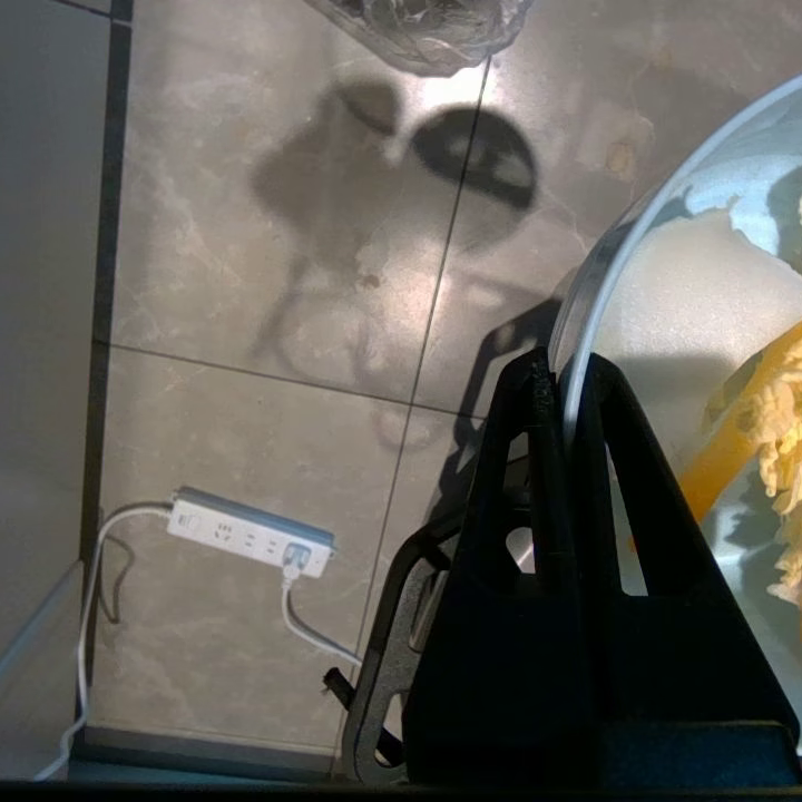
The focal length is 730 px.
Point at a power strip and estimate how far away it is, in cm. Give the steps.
Pixel: (212, 521)
Endpoints: (173, 508), (329, 557)
Span in the image = √((329 - 173)² + (557 - 508)²) = 164 px
Physical span ≈ 21.5 cm
Depth = focal length · physical span / span in the image = 730 · 21.5 / 164 = 95.7 cm
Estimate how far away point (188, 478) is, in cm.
97.3
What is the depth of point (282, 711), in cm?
114.0
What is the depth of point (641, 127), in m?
0.860
